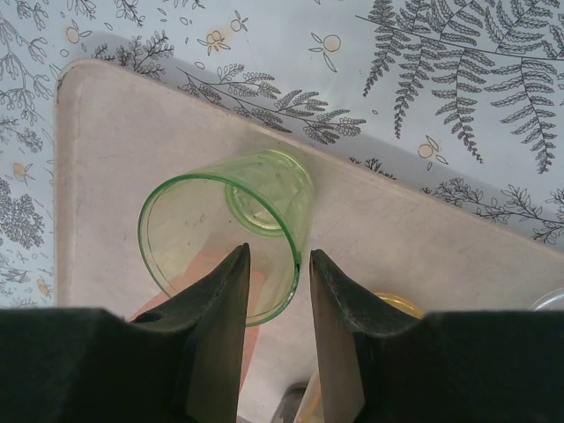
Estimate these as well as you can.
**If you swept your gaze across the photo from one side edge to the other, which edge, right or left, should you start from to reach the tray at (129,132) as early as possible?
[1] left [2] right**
[1]

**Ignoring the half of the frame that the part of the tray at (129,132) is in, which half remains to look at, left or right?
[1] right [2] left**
[1]

